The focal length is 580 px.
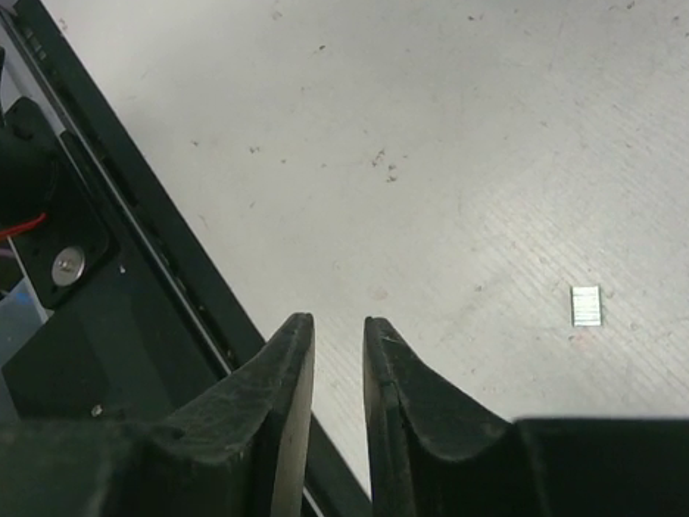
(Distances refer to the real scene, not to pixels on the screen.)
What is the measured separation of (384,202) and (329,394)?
0.11 meters

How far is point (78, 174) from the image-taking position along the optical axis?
0.43 m

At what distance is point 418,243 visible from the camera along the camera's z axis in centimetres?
30.7

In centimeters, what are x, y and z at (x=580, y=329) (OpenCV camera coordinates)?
(10.7, 3.2, 26.1)

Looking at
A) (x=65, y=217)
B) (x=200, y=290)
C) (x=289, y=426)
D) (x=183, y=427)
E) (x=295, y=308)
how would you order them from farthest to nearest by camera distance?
(x=65, y=217) > (x=200, y=290) > (x=295, y=308) > (x=289, y=426) > (x=183, y=427)

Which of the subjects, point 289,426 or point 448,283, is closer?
point 289,426

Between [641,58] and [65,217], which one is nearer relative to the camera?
[641,58]

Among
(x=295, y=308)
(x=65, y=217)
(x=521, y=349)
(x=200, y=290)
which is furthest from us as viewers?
(x=65, y=217)

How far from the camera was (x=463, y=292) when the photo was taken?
289 mm

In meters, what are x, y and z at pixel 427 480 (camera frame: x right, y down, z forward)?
(0.007, 0.020, 0.051)

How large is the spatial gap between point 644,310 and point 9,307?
1.359 ft

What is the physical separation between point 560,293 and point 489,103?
0.11 meters

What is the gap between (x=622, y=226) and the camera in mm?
267

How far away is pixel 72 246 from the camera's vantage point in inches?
15.88

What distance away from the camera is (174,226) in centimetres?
38.7

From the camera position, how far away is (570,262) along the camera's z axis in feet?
0.89

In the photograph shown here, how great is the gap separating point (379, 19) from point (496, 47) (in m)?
0.08

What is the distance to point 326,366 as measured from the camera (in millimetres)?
308

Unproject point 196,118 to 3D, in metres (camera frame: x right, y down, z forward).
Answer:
(-0.104, -0.098, 0.407)

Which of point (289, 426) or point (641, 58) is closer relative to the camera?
point (289, 426)

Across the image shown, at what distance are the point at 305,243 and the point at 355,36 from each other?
0.14m

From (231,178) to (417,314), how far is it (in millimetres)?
158

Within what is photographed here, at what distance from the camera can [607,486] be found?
31mm
